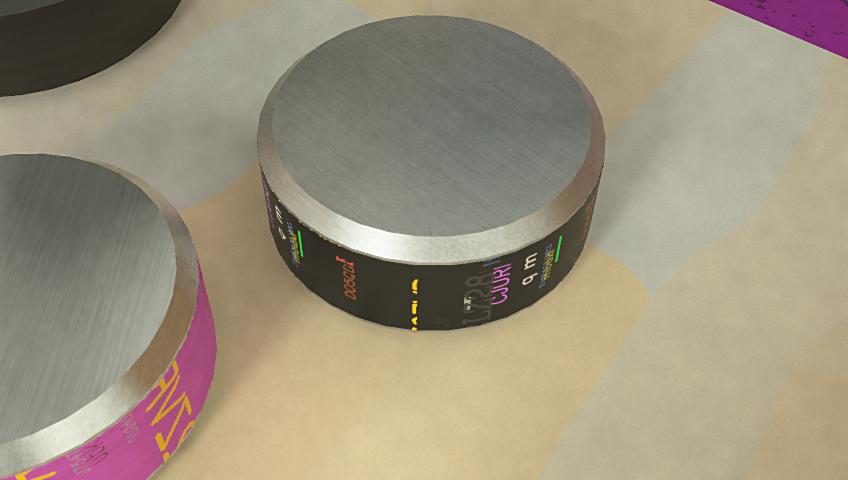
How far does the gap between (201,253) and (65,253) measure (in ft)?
0.161

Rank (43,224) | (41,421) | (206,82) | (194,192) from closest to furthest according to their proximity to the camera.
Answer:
(41,421) < (43,224) < (194,192) < (206,82)

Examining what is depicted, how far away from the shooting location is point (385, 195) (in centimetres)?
22.5

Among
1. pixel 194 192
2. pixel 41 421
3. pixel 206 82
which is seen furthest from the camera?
pixel 206 82

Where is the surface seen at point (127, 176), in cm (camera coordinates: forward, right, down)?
(22.9, -6.8, -1.5)

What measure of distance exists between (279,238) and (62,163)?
0.053 meters

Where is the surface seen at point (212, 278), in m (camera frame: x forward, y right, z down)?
(0.254, -0.054, 0.010)

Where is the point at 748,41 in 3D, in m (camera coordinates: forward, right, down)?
(0.316, 0.102, -0.063)

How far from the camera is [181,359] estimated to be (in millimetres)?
206

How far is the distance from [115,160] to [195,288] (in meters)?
0.083

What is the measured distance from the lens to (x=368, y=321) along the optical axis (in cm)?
24.0

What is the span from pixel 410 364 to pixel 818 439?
0.094 m

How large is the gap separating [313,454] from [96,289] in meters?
0.059

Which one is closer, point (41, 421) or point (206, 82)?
point (41, 421)

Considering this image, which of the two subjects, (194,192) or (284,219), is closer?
(284,219)

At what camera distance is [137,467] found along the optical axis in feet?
0.681

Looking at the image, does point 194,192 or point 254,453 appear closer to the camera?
point 254,453

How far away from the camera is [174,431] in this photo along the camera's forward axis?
0.214m

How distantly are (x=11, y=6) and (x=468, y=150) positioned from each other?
134 millimetres

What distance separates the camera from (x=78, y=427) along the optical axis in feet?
0.620

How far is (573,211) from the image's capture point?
0.748ft

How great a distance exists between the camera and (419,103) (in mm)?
245

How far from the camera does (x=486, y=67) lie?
25.4cm
